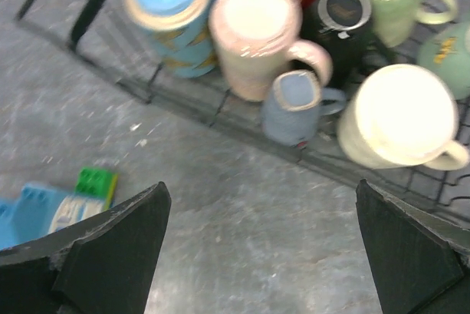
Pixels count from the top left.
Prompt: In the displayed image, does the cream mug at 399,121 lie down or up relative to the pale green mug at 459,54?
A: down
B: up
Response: A

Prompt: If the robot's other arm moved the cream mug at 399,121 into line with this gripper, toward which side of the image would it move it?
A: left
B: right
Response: A

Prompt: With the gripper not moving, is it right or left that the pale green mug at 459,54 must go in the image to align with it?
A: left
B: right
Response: A

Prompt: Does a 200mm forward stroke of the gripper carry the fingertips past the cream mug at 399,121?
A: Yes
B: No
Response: A

